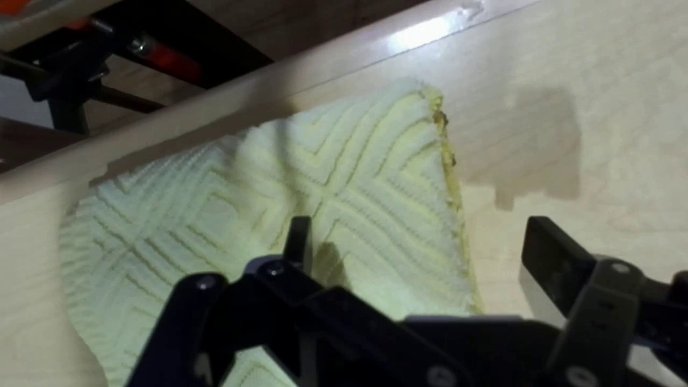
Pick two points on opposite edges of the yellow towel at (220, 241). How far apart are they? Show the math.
Physical size ≈ 21.1 cm
Edge pixels: (62, 274), (460, 192)
Size in pixels = √((460 − 62)² + (274 − 192)²) = 406 px
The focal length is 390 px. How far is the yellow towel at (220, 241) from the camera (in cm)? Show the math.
Depth = focal length × physical size ÷ size in pixels = 390 × 21.1 ÷ 406 = 20.3 cm
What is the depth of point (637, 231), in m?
0.178
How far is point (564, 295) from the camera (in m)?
0.129
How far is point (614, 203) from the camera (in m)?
0.180
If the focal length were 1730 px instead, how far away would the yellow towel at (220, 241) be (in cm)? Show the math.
Depth = focal length × physical size ÷ size in pixels = 1730 × 21.1 ÷ 406 = 89.9 cm
